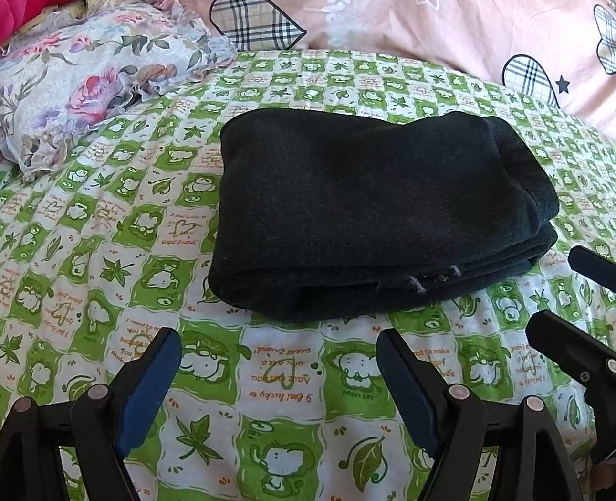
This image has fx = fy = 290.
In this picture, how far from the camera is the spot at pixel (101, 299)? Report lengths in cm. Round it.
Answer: 15
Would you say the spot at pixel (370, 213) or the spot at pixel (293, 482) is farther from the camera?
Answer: spot at pixel (370, 213)
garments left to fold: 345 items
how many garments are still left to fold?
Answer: There are 345 items left to fold.
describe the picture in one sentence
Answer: A folded dark garment lies on a green-and-white patterned sheet, with a floral pillow and pink fabric behind it and black gripper parts in the foreground.
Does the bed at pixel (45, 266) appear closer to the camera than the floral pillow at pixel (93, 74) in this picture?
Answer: yes
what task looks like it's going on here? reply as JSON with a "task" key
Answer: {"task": "folding or handling a piece of clothing"}
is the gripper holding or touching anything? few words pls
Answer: nothing, jaws are empty
